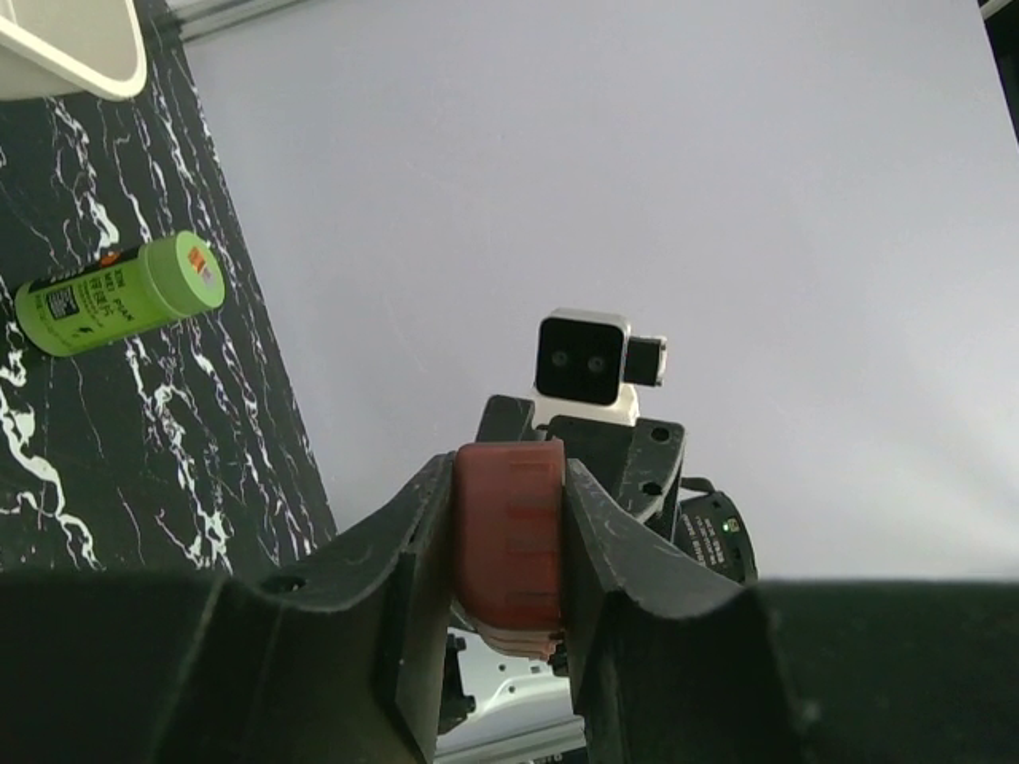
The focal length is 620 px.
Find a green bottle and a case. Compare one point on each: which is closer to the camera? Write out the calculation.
Green bottle: pixel (120, 295), depth: about 36.3 cm
Case: pixel (510, 549), depth: about 11.6 cm
Comparison: 11.6 < 36.3
Closer to the camera: case
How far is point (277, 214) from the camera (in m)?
0.793
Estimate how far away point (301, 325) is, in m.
0.797
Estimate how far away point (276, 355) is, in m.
0.726
